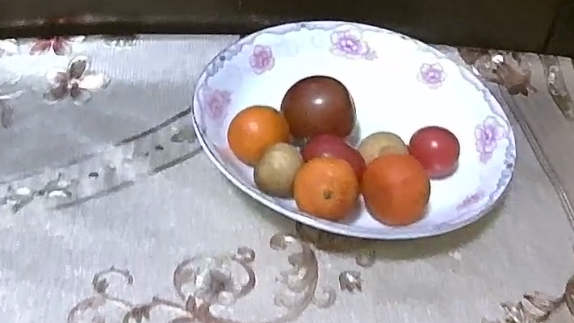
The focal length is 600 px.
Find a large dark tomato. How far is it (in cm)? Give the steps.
Pixel: (317, 105)
Opposite edges: (281, 109), (353, 105)
Apparent size = sqrt((353 - 281)**2 + (109 - 105)**2) = 72 px
Real size ~ 3.9 cm
Depth = focal length * real size / apparent size = 600 * 3.9 / 72 = 32.5 cm
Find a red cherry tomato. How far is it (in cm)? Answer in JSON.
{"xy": [434, 145], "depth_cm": 30.5}
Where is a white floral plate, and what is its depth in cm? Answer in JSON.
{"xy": [403, 83], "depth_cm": 36.4}
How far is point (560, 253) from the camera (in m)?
0.290
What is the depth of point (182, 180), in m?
0.327
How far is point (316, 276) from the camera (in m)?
0.286
